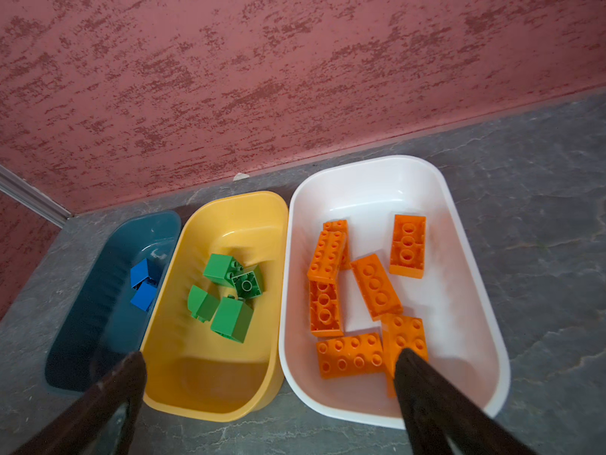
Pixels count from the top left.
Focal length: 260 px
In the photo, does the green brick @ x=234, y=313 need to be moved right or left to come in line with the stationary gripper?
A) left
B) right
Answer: B)
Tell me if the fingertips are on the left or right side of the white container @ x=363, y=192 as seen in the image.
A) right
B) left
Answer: B)
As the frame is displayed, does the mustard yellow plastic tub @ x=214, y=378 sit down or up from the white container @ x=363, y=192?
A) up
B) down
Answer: B)
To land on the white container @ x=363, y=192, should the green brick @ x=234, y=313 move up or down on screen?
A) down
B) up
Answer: B)
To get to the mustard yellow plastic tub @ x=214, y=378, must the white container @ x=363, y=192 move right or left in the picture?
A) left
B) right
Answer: A)
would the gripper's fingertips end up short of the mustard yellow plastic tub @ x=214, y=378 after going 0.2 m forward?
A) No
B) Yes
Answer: A)
